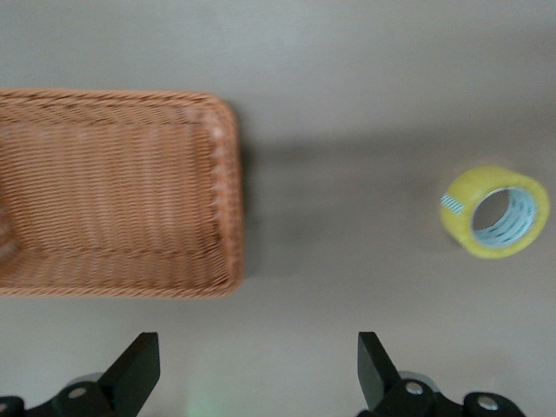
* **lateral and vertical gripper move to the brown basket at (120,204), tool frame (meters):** left: 0.197, up: 0.048
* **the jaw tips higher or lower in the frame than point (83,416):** higher
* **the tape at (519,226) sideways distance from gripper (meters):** right: 0.310
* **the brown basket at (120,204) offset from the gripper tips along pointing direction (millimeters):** 274
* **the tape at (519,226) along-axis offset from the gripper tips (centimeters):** 25.8
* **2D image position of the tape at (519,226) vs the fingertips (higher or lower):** higher
